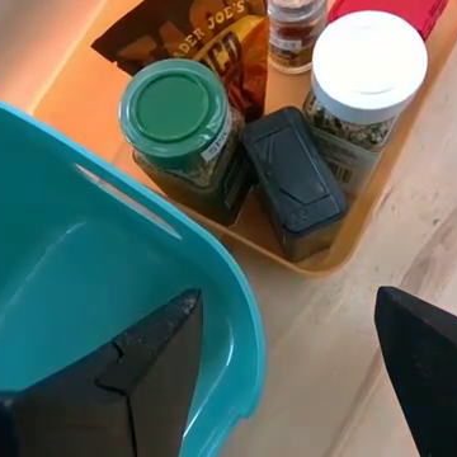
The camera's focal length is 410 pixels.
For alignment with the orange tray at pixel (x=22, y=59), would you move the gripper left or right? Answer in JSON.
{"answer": "left"}
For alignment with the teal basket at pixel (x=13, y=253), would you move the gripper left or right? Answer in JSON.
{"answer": "left"}
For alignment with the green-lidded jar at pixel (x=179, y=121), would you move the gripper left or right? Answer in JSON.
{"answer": "left"}
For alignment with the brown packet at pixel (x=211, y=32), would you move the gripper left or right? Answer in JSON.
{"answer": "left"}
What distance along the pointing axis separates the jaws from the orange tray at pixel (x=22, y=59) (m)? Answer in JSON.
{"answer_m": 0.207}
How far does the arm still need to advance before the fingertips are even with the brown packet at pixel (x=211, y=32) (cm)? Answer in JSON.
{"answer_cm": 11.5}
